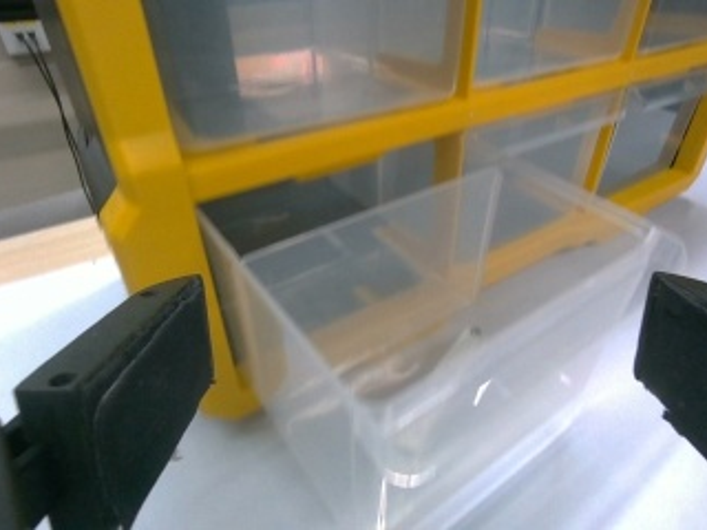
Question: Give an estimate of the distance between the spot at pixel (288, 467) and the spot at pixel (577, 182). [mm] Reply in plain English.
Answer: The distance separating the spot at pixel (288, 467) and the spot at pixel (577, 182) is roughly 233 mm.

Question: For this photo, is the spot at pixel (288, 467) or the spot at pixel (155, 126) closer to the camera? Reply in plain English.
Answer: For the spot at pixel (288, 467) versus the spot at pixel (155, 126), closer to the camera is the spot at pixel (155, 126).

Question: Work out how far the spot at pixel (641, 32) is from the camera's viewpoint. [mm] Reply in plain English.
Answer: The distance from the camera to the spot at pixel (641, 32) comes out to 243 mm.

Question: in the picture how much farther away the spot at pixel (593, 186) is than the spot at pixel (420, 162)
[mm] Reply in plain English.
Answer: Seen from the camera, the spot at pixel (593, 186) lies further off than the spot at pixel (420, 162) by about 77 mm.

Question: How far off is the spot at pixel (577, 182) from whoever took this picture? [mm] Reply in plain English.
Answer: From the viewpoint of this photo, the spot at pixel (577, 182) is 291 mm away.

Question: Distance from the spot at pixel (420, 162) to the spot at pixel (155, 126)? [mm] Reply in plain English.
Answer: The straight-line distance between the spot at pixel (155, 126) and the spot at pixel (420, 162) is 119 mm.

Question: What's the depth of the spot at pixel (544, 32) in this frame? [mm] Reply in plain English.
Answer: Seen from the camera, the spot at pixel (544, 32) lies at a depth of 214 mm.

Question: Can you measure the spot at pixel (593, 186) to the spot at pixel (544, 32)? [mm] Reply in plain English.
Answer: The distance separating the spot at pixel (593, 186) and the spot at pixel (544, 32) is roughly 117 mm.

